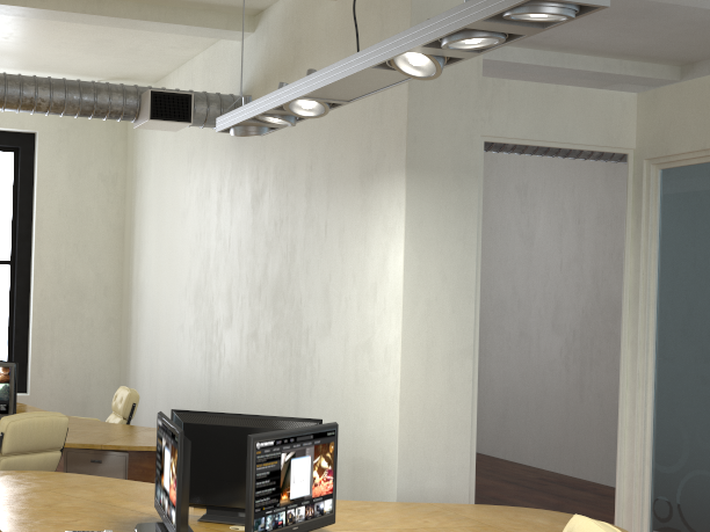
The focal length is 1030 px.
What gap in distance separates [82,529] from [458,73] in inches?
153

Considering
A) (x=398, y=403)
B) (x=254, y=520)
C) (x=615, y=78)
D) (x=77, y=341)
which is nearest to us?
(x=254, y=520)

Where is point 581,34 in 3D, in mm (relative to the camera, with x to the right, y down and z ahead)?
(2012, -2113, 10078)

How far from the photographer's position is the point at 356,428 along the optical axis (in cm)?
724

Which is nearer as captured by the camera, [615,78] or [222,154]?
[222,154]

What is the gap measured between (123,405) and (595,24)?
17.9 ft

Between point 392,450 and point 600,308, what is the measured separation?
6036mm

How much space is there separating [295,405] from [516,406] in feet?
19.4

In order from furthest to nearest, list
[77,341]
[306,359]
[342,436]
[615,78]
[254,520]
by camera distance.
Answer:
[77,341] > [615,78] > [306,359] > [342,436] > [254,520]

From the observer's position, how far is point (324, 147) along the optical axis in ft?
25.9

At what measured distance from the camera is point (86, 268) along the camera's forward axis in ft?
41.6

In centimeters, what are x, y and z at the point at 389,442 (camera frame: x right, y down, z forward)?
(21, 115, 684)

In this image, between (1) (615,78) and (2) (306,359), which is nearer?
(2) (306,359)

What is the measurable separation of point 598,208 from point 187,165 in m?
4.73

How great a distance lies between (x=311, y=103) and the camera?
5295 millimetres

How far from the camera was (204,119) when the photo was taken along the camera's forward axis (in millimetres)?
9178

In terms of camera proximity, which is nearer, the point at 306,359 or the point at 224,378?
the point at 306,359

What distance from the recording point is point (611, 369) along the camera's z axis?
39.6 ft

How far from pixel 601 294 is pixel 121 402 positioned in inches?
223

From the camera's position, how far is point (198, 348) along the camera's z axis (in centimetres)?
1019

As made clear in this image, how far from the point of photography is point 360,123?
7.40 m

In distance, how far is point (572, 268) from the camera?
12717 mm

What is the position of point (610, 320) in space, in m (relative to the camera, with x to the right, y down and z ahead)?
(2.75, 0.61, 12.12)
